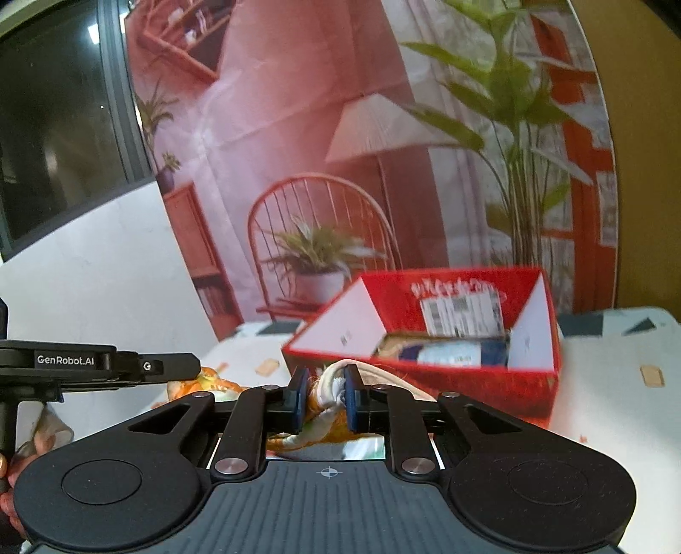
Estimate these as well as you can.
How far from the camera would you say the surface at (362, 398) is, in centimetres? Roughly is fine. Spell it out.
Ten centimetres.

Quick one: depth of the surface at (361, 46), in centimetres? Roughly is fine. Spell it out.
Fifty-one centimetres.

How much distance separates the camera from the surface at (342, 247), in centimetres? Roughly is fine. Spell it out.
Seventy-six centimetres.

depth of the surface at (453, 421)
Answer in centimetres. Roughly is fine. Spell it out.
Seven centimetres.

Check which of the surface at (285, 419) and the surface at (283, 251) is farther from the camera.
The surface at (283, 251).

depth of the surface at (273, 90)
Answer in centimetres. Roughly is fine. Spell it out.
Sixty-three centimetres.

